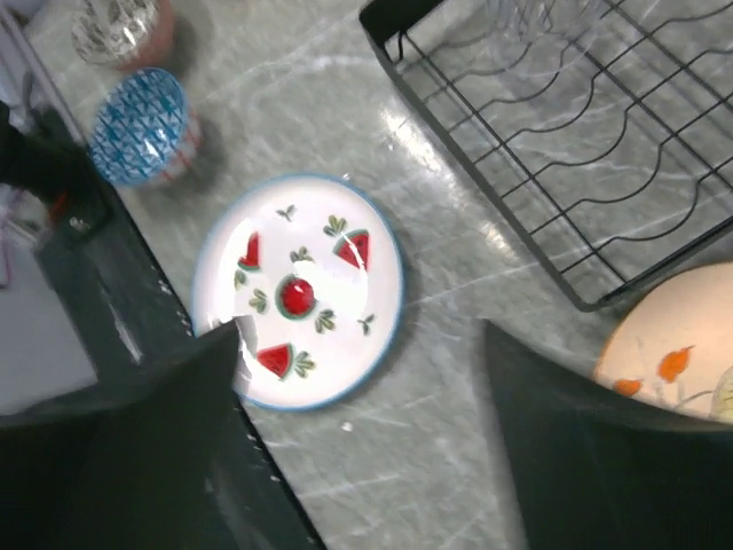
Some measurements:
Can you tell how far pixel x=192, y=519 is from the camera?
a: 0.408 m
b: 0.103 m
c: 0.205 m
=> b: 0.103 m
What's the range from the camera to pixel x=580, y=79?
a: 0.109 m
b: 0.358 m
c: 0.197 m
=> b: 0.358 m
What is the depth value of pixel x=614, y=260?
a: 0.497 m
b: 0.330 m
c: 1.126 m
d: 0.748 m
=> b: 0.330 m
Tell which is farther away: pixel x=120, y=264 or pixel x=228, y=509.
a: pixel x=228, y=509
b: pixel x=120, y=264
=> b: pixel x=120, y=264
